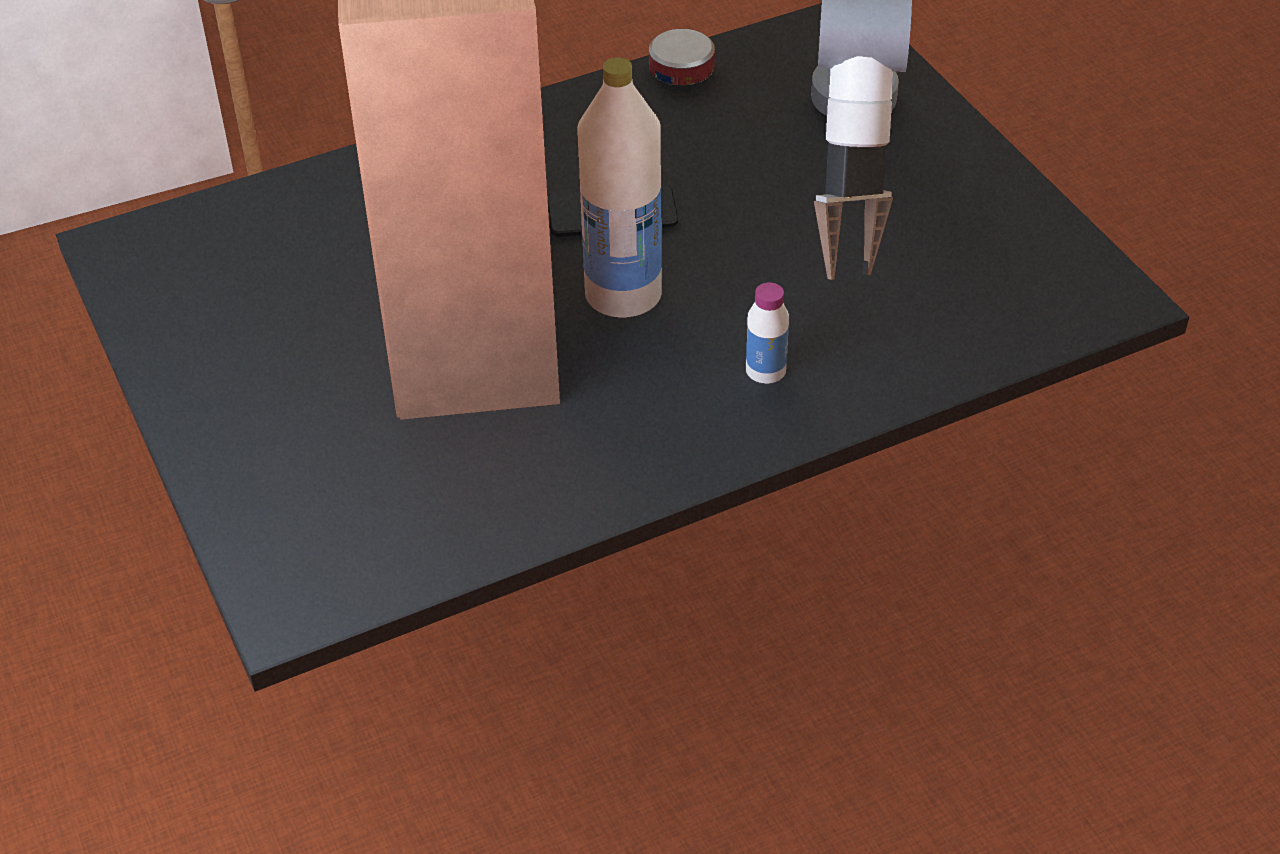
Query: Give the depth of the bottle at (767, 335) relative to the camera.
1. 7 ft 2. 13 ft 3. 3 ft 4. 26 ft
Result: 1
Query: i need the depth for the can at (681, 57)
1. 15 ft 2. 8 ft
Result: 2
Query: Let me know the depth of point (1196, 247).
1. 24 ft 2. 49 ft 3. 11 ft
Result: 3
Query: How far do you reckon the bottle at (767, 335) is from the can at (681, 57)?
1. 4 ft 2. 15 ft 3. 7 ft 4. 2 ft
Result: 4
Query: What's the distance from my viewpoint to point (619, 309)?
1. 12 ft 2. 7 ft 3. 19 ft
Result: 2
